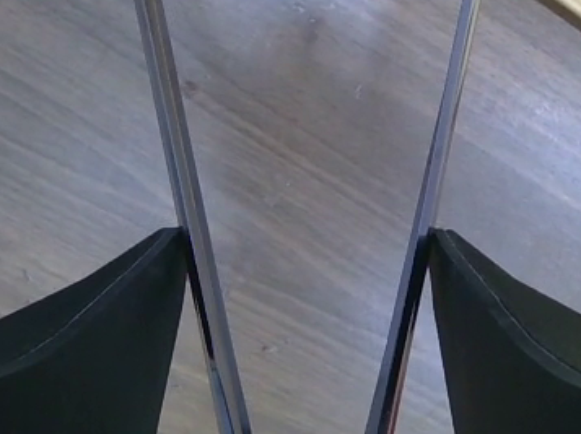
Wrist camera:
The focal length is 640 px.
Give me the depth of point (285, 368).
Answer:
0.263 m
Give me the depth of point (23, 187).
Answer:
0.243 m
Give me the depth of point (375, 348).
Answer:
0.261 m
Give me the depth of point (126, 418).
Answer:
0.112 m
Give me the depth of point (423, 194).
Answer:
0.242 m
